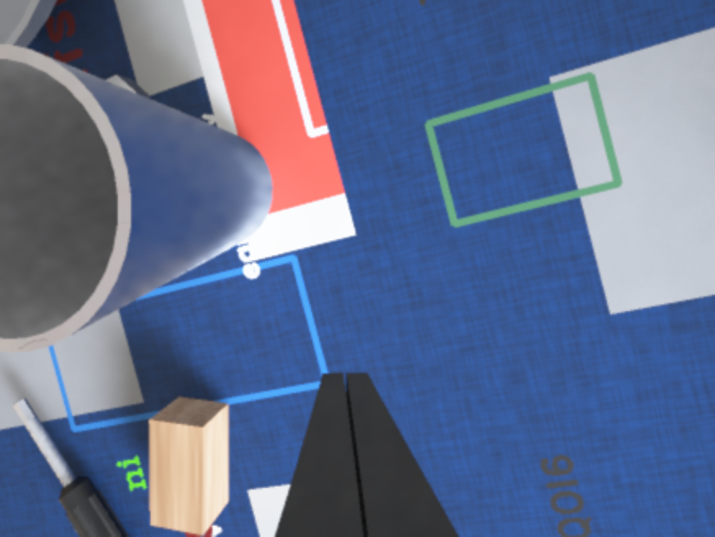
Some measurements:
[INFO] required end effector move to reach the block: Left 6 centimetres, down 6 centimetres and forward 3 centimetres
[INFO] Vertical direction from the tool axis to point 706,23 in wrist view: Up
[INFO] the screwdriver lateral position vs fingertips: Left 11 centimetres
[INFO] sideways offset of the cup from fingertips: Left 9 centimetres
[INFO] fingertips to point 10,383: 18 centimetres
[INFO] planar TCP move to point 49,490: Left 13 centimetres and down 11 centimetres
[INFO] the screwdriver camera distance: 24 centimetres
